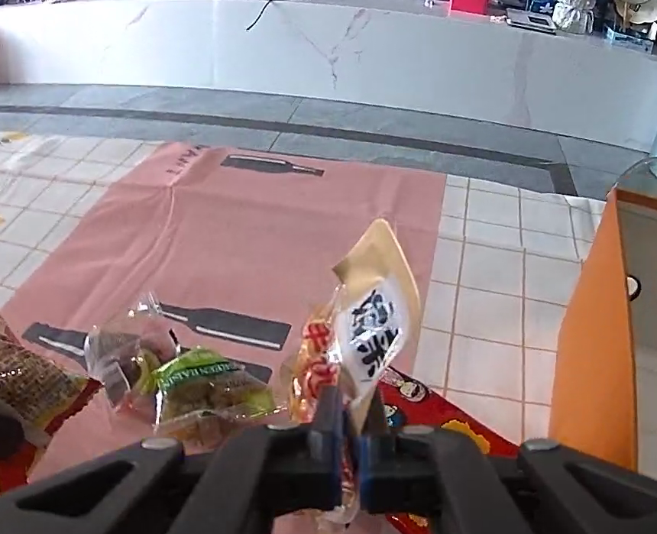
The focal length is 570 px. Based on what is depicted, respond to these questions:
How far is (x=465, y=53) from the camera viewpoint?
1559mm

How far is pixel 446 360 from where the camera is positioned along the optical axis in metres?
0.358

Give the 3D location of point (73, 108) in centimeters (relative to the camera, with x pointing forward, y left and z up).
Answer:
(168.5, 83.3, 51.3)

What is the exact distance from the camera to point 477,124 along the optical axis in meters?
1.646

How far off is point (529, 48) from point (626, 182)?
479mm

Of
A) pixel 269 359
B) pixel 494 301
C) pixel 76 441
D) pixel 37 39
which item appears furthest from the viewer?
pixel 37 39

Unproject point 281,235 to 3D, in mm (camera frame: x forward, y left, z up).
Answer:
(456, 37, 25)

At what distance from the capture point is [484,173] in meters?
1.417

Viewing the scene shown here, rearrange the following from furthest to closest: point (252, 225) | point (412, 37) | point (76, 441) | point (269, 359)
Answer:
point (412, 37) > point (252, 225) > point (269, 359) > point (76, 441)

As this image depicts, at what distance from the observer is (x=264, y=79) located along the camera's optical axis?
1723 millimetres

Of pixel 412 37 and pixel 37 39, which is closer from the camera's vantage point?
pixel 412 37

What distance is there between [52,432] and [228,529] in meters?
0.189

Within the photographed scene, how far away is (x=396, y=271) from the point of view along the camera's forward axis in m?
0.170

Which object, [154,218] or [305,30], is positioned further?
[305,30]

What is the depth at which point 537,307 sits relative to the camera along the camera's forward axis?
0.396m

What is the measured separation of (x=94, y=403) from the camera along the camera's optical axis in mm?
316

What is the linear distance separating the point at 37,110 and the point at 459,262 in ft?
5.661

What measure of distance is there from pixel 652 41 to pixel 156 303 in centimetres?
174.6

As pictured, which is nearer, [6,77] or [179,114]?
[179,114]

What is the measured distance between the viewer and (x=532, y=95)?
1587 mm

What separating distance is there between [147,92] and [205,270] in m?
1.548

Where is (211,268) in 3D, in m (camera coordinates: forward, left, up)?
(0.421, 0.087, -0.001)

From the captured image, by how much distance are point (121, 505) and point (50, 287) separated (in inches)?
14.77
